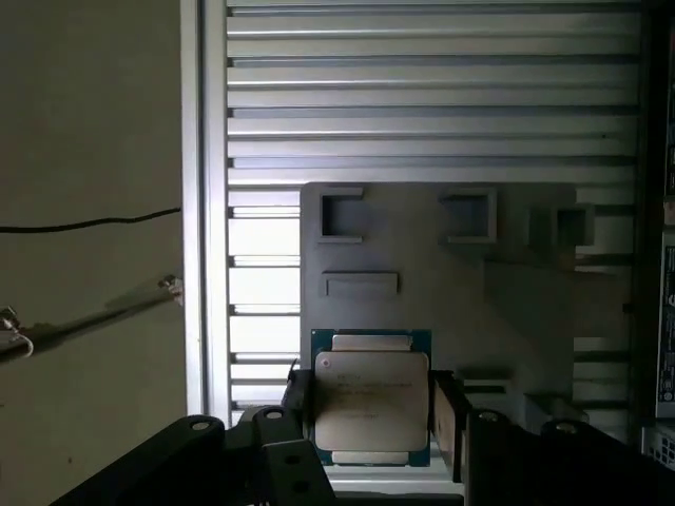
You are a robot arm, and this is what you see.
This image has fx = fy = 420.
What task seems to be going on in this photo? A robot seems to be picking up or placing a computer processor.
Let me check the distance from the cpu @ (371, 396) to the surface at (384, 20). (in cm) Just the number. 29.5
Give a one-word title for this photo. Processor
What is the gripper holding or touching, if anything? The gripper has a computer processor between its fingers.
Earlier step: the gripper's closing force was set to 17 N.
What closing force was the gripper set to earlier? The gripper's closing force was set to 17 N.
